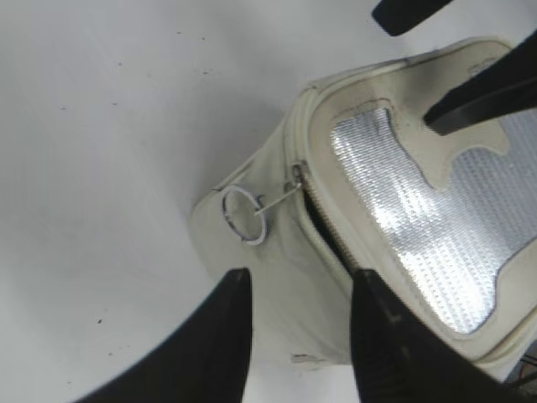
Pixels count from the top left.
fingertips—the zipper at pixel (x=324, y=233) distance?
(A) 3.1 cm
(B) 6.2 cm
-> B
